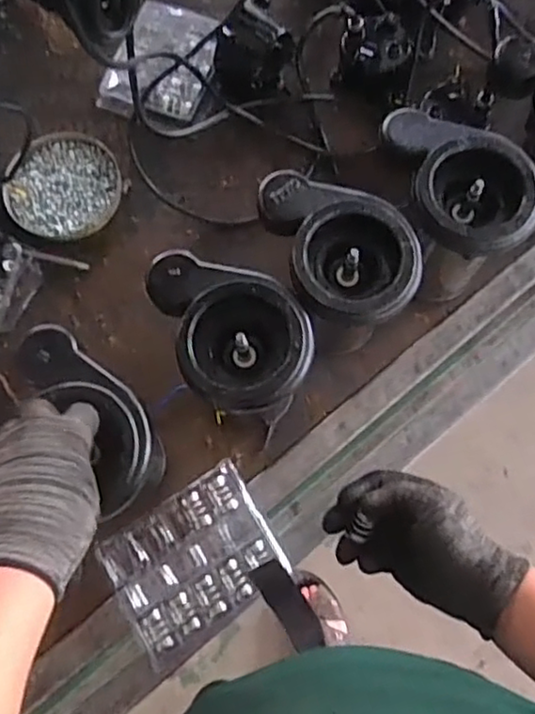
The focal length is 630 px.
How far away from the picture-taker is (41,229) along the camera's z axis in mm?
777

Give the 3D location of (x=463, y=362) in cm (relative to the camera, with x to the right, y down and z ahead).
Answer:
(22.3, 0.6, 71.9)

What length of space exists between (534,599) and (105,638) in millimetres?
431

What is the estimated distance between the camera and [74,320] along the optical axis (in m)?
0.76

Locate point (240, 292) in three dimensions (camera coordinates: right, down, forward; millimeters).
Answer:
(-24, -58, 561)

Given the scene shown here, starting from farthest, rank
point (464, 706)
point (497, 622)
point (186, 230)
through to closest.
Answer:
point (186, 230)
point (497, 622)
point (464, 706)

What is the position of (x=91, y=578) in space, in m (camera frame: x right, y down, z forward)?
(-0.184, 0.230, 0.681)

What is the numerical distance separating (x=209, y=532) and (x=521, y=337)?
41.8cm

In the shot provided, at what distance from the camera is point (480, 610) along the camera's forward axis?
1.647 feet

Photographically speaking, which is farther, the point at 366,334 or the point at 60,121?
the point at 60,121

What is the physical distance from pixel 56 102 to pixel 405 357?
22.44 inches

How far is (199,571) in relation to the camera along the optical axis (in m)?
0.66

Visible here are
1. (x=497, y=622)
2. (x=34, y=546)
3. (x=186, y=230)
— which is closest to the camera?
(x=34, y=546)

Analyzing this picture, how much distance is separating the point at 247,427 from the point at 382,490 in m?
0.22

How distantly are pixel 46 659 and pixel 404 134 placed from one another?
635 millimetres

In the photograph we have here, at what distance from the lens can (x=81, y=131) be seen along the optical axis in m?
0.83

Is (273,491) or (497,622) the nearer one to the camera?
(497,622)

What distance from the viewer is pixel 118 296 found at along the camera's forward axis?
76.4cm

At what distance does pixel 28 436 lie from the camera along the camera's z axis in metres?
0.46

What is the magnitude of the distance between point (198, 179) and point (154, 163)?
2.37 inches

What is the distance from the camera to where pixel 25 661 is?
1.287ft

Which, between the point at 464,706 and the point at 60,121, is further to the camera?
the point at 60,121

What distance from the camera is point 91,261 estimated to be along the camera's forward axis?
773 millimetres
